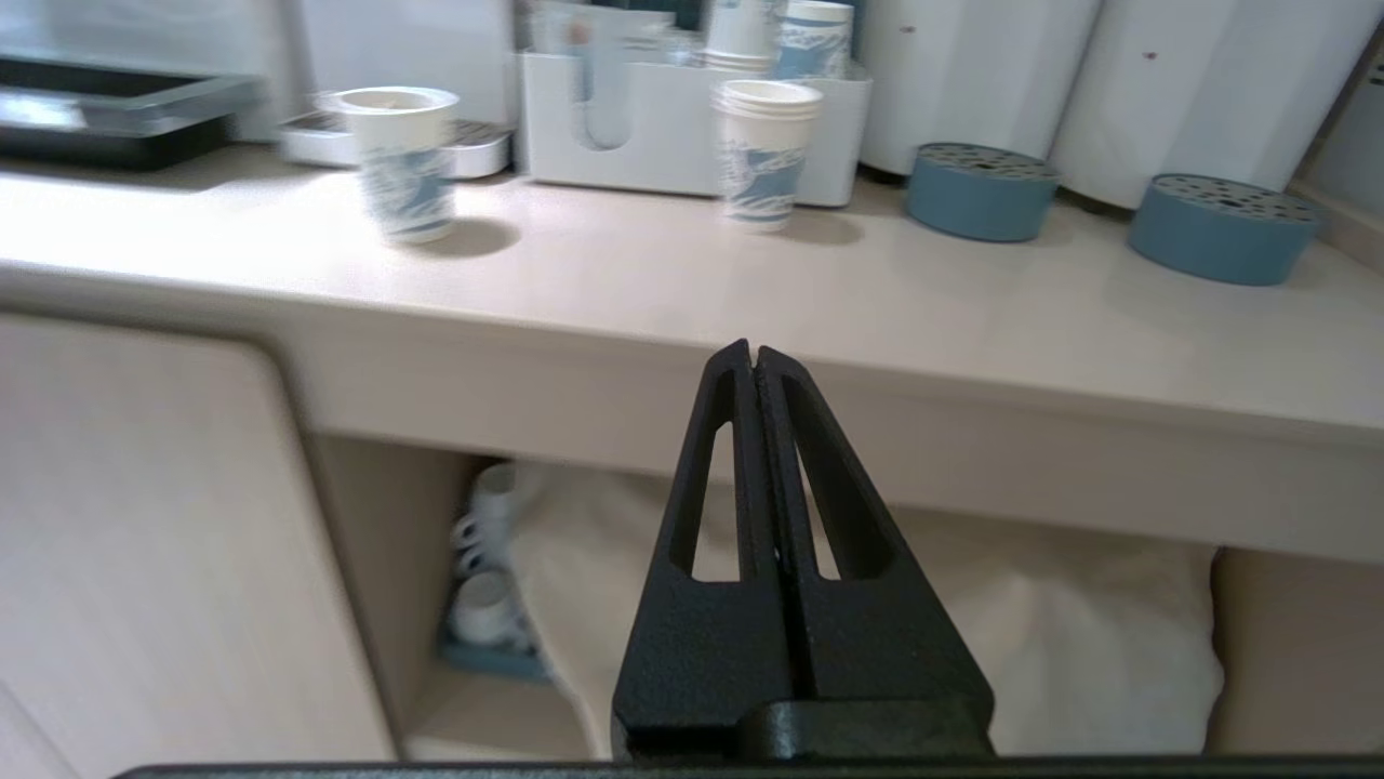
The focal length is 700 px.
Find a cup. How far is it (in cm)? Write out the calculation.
Location: (766, 109)
Edge pixels: (736, 224), (772, 81)
Apparent size = sqrt((772 - 736)^2 + (224 - 81)^2) = 147 px
Real size ≈ 10.8 cm
Distance = focal length * real size / apparent size = 700 * 10.8 / 147 = 51.4 cm
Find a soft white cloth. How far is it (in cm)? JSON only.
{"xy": [1078, 607], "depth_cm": 63.6}
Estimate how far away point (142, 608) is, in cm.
60.0
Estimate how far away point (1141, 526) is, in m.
0.438
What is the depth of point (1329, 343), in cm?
45.7
